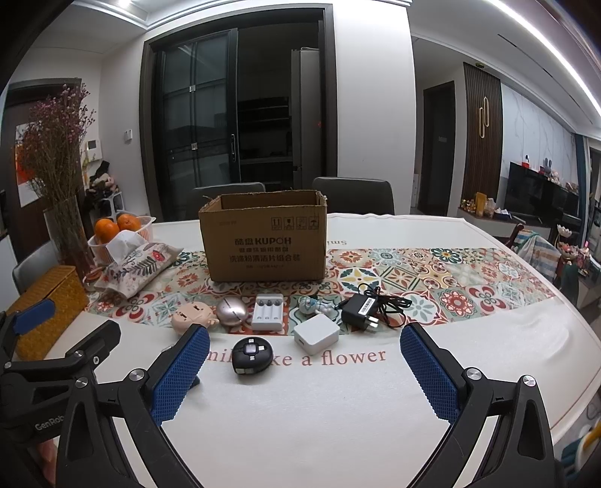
Prompt: Is the white cube charger at 316,333 nearer to the point the photo was taken from than the white battery charger at 268,312?
[A] No
[B] Yes
Response: [B]

Prompt: Is the white table at 338,413 further back in the scene than the small figurine at 314,305?
[A] Yes
[B] No
Response: [B]

Prompt: the pink round gadget at 192,317 vs the spot at 224,431, which is further away
[A] the pink round gadget at 192,317
[B] the spot at 224,431
Response: [A]

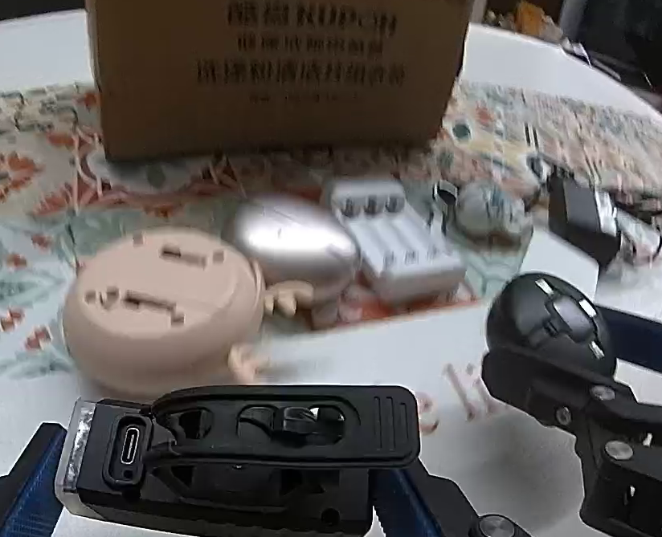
Prompt: Is the spot at 2,228 nearer to the point the photo was taken from than the USB-C port at 130,445?
[A] No
[B] Yes
Response: [A]

Prompt: Is the spot at 516,510 further back in the scene than the spot at 498,115?
[A] No
[B] Yes
Response: [A]

Prompt: the spot at 503,102 vs the spot at 18,375, which is further away
[A] the spot at 18,375
[B] the spot at 503,102
Response: [B]

